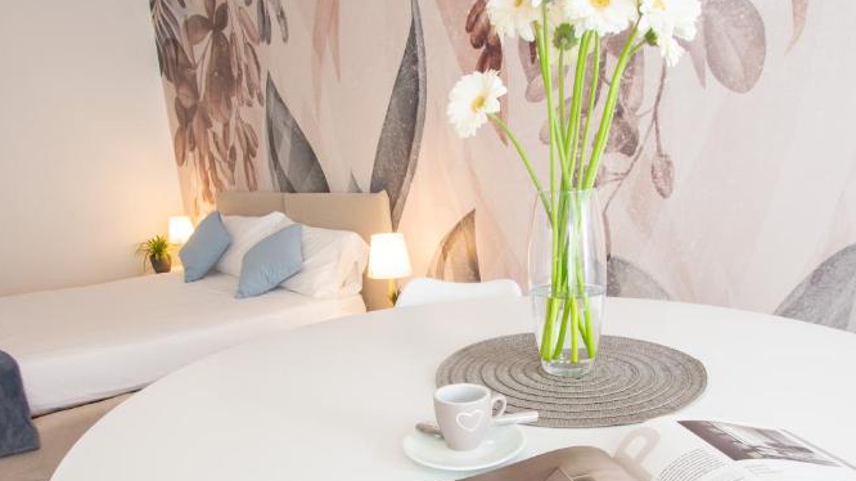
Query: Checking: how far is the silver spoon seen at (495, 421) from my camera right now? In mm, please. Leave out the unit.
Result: 823
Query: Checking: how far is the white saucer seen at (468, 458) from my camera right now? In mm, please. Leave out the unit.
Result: 770
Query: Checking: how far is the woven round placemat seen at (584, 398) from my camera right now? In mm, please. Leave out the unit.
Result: 922
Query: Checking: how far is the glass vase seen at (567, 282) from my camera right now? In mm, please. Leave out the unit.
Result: 957
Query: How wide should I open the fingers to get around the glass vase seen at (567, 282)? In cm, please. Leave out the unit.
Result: 9.8
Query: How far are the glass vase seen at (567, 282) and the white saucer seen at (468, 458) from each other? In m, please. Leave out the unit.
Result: 0.302
